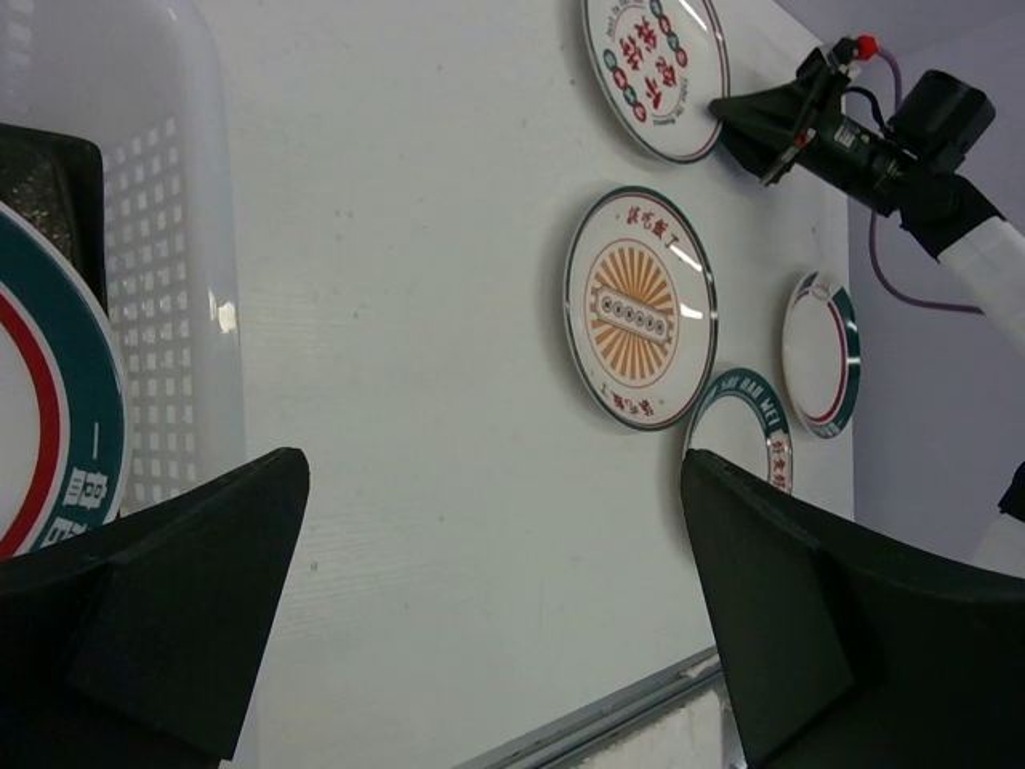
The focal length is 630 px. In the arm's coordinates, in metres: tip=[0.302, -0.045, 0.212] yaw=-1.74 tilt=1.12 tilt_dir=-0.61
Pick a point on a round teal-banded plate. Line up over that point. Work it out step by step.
Round teal-banded plate: pixel (61, 393)
Where the gripper would land: (224, 451)
Gap right in the image ≈ -0.073 m
Gap up in the image ≈ 0.023 m
Image right, in the arm's axes = (cos(yaw), sin(yaw)) = (cos(-1.74), sin(-1.74)) = (-0.168, -0.986)
Image up, in the arm's axes = (-sin(yaw), cos(yaw)) = (0.986, -0.168)
Move = gap right * image right + gap up * image up = -0.073 * (-0.168, -0.986) + 0.023 * (0.986, -0.168) = (0.035, 0.068) m
Goal = tip + move = (0.302, -0.045) + (0.035, 0.068) = (0.337, 0.023) m
Length of the move = sqrt(0.035^2 + 0.068^2) = 0.076 m
Lined up already (within 0.02 m)? 0.076 >= 0.02, so no
